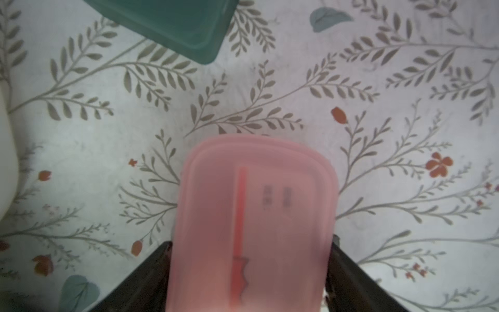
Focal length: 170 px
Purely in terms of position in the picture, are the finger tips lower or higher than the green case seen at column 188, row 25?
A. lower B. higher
A
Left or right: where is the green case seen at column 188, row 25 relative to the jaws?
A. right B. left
B
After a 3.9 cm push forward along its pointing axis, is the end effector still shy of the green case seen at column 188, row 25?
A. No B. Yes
A
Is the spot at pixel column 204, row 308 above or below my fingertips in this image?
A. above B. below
B
